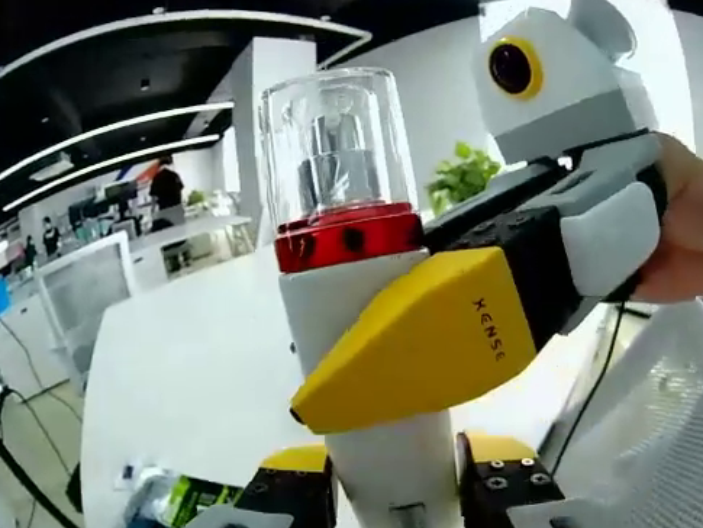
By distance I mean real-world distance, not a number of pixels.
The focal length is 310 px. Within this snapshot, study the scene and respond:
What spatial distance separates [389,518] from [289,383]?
372mm

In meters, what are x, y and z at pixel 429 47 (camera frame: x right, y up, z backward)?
(0.662, 2.184, -2.441)

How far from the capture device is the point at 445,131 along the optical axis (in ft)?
8.472

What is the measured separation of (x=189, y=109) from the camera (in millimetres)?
4030

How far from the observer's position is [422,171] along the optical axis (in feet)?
9.406

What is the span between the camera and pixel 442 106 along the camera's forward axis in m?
2.535

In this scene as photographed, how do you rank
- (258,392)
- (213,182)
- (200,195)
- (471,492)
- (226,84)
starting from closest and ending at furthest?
(471,492), (258,392), (226,84), (200,195), (213,182)

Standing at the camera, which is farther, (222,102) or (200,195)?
(200,195)

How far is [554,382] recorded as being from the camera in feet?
1.083

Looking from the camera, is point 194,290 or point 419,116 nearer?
point 194,290

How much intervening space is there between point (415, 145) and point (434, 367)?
311.0 cm

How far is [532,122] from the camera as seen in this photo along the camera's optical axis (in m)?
0.097

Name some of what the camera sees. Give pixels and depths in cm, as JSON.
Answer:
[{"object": "white table", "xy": [193, 369], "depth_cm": 47.3}, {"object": "pump bottle", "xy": [329, 303], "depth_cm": 6.3}]

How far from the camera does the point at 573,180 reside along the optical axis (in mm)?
69

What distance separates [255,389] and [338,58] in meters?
4.030

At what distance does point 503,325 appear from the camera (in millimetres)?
50

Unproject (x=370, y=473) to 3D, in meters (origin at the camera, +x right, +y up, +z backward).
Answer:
(0.003, -0.058, -0.071)

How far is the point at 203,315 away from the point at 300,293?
0.726 m
